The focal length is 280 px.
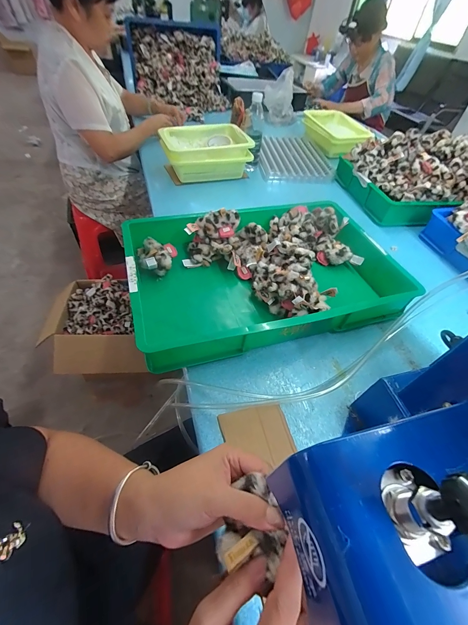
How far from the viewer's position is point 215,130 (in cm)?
98.5

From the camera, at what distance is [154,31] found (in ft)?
4.491

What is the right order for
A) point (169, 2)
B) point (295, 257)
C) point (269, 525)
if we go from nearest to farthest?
point (269, 525)
point (295, 257)
point (169, 2)

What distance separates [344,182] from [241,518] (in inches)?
42.63

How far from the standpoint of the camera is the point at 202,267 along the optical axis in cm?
65.5

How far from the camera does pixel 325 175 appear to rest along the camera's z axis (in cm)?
102.3

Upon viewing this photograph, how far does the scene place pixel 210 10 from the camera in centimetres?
186.9

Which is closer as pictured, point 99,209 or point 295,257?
point 295,257

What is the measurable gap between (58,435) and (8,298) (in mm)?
1657

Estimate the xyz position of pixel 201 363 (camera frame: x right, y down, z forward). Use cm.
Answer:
(-5.9, 9.2, 49.4)

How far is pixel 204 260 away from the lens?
25.60 inches

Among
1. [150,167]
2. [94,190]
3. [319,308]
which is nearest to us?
[319,308]

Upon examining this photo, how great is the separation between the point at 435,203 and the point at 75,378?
5.080 ft

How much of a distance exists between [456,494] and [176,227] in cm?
65.8

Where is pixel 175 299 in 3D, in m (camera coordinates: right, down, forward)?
(-0.125, -0.028, 0.592)

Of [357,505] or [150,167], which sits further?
[150,167]

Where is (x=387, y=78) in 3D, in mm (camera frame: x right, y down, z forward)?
(886, -1354, 1592)

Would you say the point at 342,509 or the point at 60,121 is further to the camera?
the point at 60,121

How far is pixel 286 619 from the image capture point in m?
0.181

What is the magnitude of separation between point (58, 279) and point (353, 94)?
7.412 feet

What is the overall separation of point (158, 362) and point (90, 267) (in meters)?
1.322

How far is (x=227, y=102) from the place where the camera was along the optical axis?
157.4cm

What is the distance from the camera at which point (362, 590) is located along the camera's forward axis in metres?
0.105
